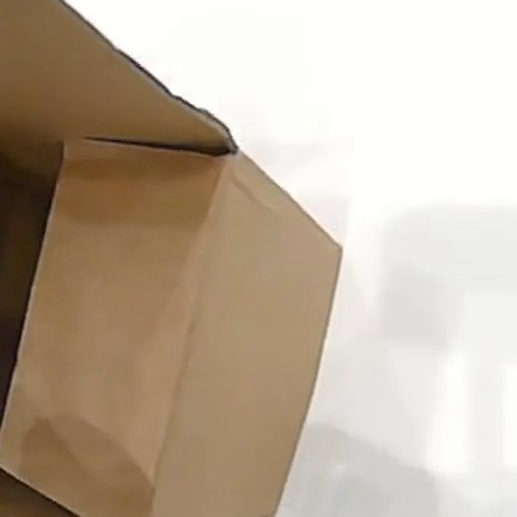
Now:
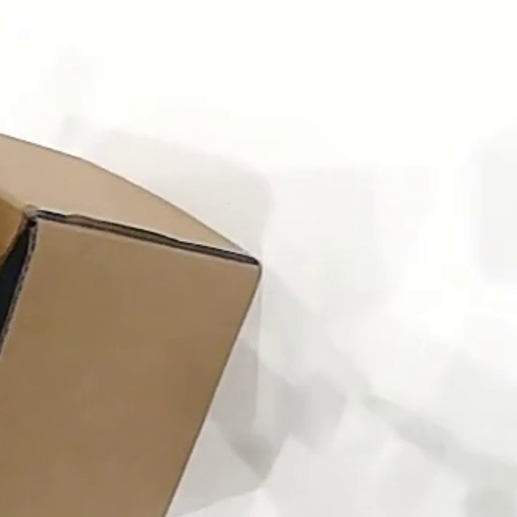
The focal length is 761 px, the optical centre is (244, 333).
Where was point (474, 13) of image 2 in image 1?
out of view
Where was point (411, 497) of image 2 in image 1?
out of view
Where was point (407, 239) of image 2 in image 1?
out of view
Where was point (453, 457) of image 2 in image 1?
out of view
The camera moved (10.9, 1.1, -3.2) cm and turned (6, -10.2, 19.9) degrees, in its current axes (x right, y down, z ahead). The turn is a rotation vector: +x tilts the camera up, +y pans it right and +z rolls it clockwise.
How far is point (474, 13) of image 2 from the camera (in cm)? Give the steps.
Same point in image 1: out of view, so can't triangulate
Depth by eye: about 17.3 cm
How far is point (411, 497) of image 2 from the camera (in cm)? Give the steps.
Same point in image 1: out of view, so can't triangulate
Depth by eye: about 18.2 cm
